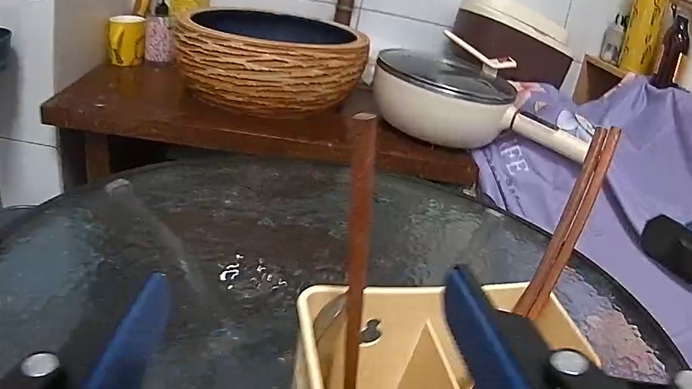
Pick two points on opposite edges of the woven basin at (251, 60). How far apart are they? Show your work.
Physical size ≈ 33.5 cm
Opposite edges: (177, 51), (359, 78)
Size in pixels = sqrt((359 - 177)^2 + (78 - 51)^2) = 184 px
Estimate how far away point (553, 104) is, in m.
0.81
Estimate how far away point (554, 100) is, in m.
0.83
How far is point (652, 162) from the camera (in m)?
0.77
